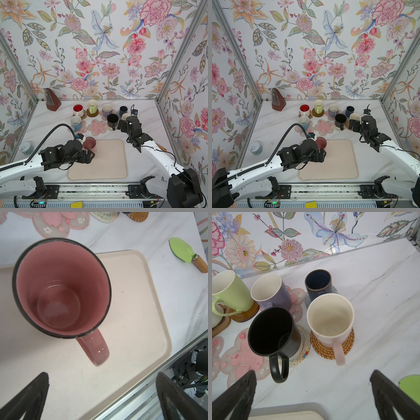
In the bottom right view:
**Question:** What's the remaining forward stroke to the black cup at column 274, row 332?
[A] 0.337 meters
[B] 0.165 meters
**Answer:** B

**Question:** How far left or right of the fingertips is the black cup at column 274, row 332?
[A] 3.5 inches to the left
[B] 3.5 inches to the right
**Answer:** A

